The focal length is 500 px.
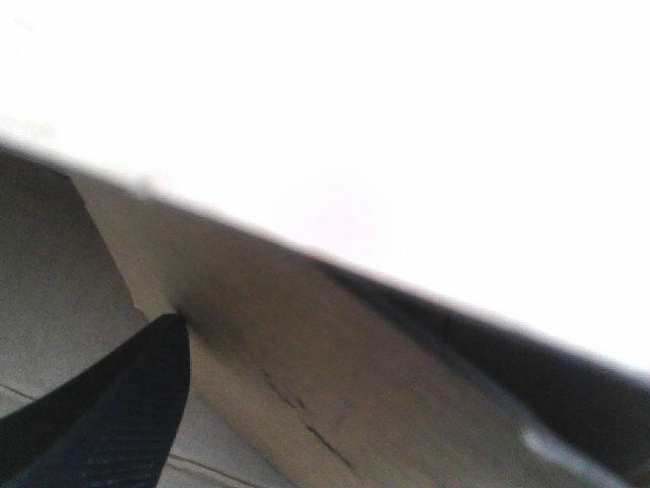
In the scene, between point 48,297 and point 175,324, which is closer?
point 175,324

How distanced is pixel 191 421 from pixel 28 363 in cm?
7.6

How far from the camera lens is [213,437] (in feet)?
0.663

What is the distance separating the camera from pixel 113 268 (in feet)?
0.797

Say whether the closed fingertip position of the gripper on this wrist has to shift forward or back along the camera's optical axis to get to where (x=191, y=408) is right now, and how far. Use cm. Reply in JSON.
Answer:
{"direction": "forward", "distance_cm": 8.5}

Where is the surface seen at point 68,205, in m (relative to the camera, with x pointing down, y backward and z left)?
(-0.007, -0.260, 0.131)

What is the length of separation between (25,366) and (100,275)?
4.8 centimetres

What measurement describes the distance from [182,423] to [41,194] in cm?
14.3

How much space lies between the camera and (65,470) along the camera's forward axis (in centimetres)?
6.7

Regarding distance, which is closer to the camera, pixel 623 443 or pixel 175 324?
pixel 623 443

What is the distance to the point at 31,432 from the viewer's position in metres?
0.071

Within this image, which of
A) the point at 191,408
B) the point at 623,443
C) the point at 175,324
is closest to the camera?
the point at 623,443

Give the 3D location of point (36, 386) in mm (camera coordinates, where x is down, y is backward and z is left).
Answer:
(70, -212, 120)

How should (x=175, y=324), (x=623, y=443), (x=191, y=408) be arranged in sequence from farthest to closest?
(x=191, y=408)
(x=175, y=324)
(x=623, y=443)

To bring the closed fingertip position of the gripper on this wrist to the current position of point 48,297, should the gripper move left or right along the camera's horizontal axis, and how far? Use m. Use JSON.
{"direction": "left", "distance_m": 0.128}

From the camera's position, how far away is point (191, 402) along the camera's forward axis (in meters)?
0.209

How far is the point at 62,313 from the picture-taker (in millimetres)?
229

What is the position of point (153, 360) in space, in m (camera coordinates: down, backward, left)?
(0.027, -0.099, 0.033)

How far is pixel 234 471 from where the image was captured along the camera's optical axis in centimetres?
19.6

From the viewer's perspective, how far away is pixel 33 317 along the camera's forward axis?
0.747 ft

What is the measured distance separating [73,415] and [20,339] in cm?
17.6

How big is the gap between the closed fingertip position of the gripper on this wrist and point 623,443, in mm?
65

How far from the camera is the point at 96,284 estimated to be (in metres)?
0.238

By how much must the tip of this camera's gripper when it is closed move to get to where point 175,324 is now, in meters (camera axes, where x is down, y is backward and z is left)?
(-0.009, 0.011, 0.034)

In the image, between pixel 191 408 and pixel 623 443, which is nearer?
pixel 623 443
